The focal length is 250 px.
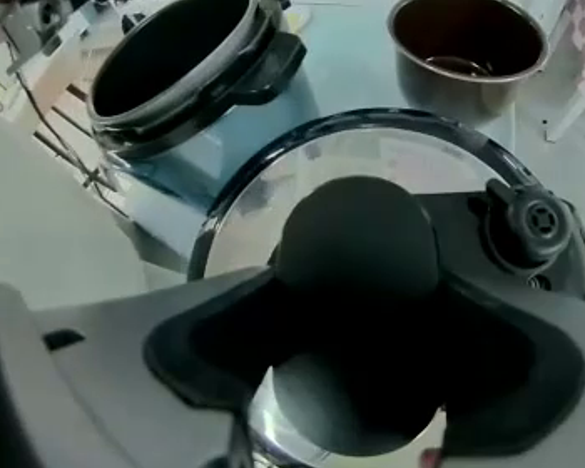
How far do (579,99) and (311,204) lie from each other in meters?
1.145

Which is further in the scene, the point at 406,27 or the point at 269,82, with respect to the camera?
the point at 406,27

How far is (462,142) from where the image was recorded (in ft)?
0.392

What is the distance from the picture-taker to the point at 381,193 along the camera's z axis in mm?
95

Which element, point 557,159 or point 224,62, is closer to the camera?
point 224,62

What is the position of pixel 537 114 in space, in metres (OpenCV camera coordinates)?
(1.118, -0.480, 0.713)

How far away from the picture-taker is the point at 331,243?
0.330 ft

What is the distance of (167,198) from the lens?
0.449m

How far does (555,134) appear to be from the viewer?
645 millimetres

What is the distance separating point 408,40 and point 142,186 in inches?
21.25

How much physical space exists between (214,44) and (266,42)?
155 mm

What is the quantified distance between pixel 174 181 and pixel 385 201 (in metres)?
0.223

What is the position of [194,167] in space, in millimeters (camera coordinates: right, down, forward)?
(-95, -58, 240)

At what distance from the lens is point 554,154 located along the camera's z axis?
68.5 centimetres

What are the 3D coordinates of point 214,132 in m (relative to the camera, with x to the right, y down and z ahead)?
(-0.073, -0.086, 0.219)

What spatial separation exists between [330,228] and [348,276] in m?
0.020

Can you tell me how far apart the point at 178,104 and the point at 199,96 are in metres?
0.018

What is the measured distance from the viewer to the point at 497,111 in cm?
21.7

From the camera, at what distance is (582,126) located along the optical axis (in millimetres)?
623

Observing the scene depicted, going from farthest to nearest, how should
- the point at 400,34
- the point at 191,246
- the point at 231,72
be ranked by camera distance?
the point at 191,246 → the point at 400,34 → the point at 231,72

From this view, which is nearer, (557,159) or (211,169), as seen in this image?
(211,169)

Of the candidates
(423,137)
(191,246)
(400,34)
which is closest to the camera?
(423,137)

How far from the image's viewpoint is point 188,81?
0.171m
